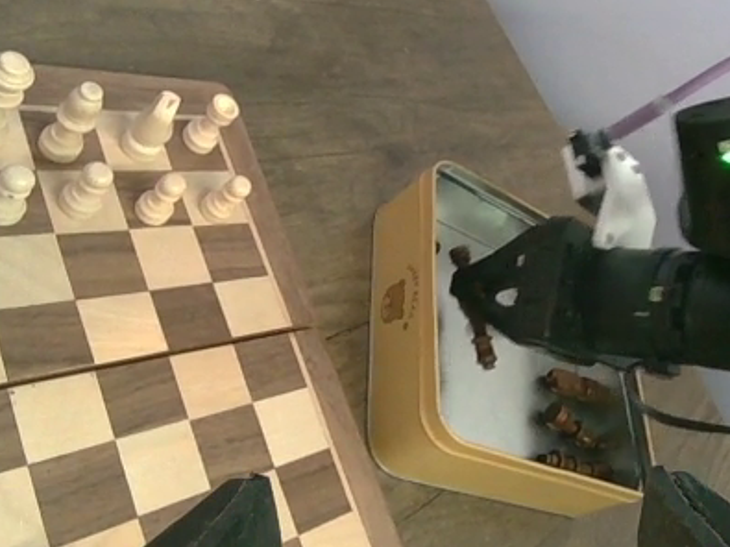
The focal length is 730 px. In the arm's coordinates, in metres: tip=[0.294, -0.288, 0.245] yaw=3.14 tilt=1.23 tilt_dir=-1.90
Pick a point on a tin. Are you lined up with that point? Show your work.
Tin: at (413, 377)
Where the gripper would land if it went straight down: below the image
Error right in the image ≈ 0.140 m
Error up in the image ≈ 0.148 m
Image right, in the arm's axes = (cos(yaw), sin(yaw)) = (cos(3.14), sin(3.14)) = (-1.000, 0.002)
Image up, in the arm's axes = (-sin(yaw), cos(yaw)) = (-0.002, -1.000)
Move = error right × image right + error up × image up = 0.140 × (-1.000, 0.002) + 0.148 × (-0.002, -1.000) = (-0.140, -0.148) m
Goal = tip + move = (0.294, -0.288) + (-0.140, -0.148) = (0.154, -0.436) m
Distance to move = √((-0.140)² + (-0.148)²) = 0.204 m
Lined up (within 0.02 m)? 0.204 ≥ 0.02, so no
